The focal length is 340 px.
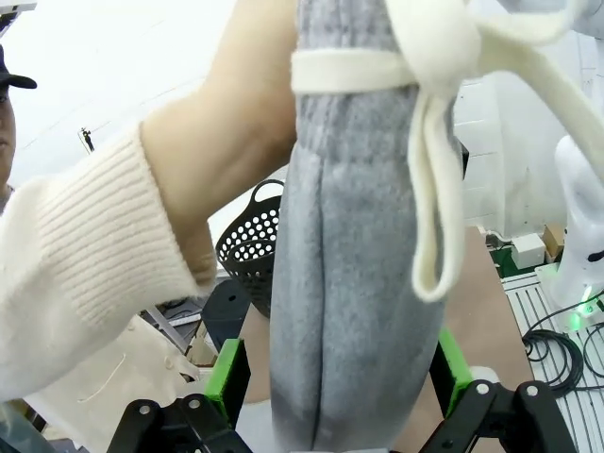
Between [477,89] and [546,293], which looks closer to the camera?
[546,293]

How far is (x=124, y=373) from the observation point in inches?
19.33

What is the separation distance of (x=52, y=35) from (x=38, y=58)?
0.710 feet

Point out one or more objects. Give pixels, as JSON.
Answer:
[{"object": "cream knit sleeve", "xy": [86, 274]}, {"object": "white drawstring", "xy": [429, 189]}, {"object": "pants", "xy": [349, 312]}]

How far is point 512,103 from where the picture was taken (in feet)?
4.39

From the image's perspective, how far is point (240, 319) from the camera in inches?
47.92

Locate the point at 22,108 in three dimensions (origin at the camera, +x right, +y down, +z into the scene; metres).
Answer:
(-2.093, -0.922, 1.827)

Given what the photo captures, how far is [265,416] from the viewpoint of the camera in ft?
1.79

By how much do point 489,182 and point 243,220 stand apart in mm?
1390

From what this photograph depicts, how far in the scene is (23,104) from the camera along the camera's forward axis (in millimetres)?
1809

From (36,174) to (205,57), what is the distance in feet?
5.92

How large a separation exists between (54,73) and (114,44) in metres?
0.58

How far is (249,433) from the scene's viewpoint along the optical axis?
0.52m

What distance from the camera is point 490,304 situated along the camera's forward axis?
59.7 cm

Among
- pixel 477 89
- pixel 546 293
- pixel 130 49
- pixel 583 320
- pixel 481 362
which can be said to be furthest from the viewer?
pixel 130 49

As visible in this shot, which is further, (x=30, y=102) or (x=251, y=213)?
(x=30, y=102)

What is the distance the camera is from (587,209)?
1.674 feet

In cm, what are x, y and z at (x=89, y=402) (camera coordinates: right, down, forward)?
(-34.1, 27.8, 42.7)
